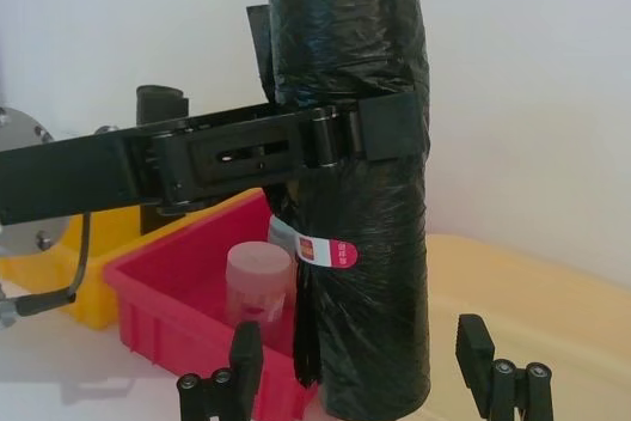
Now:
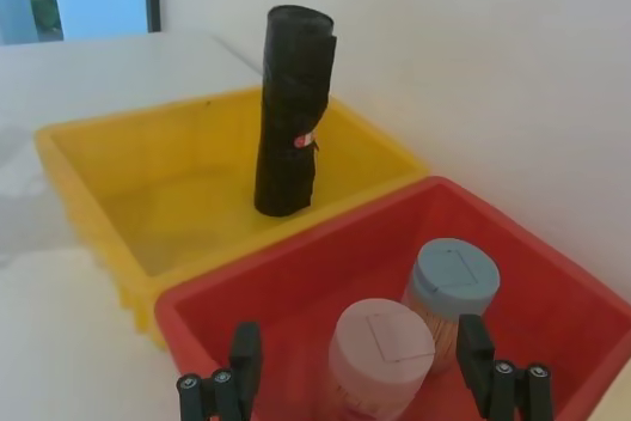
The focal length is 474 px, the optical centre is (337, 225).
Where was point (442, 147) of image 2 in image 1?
hidden
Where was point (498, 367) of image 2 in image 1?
on the gripper
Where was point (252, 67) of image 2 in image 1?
hidden
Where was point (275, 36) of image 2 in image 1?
[144, 103]
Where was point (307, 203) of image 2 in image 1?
hidden
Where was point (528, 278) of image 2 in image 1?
hidden
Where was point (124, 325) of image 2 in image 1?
[64, 322]
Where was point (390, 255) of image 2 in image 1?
hidden
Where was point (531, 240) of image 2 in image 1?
hidden
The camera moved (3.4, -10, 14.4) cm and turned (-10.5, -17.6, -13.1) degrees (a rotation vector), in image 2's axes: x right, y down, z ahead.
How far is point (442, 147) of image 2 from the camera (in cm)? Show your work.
Match in image 1: hidden, so can't triangulate
Depth by eye ≈ 44.3 cm
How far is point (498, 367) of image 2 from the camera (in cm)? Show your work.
Match in image 1: it moves with the camera, so can't triangulate
Depth by eye ≈ 14.5 cm
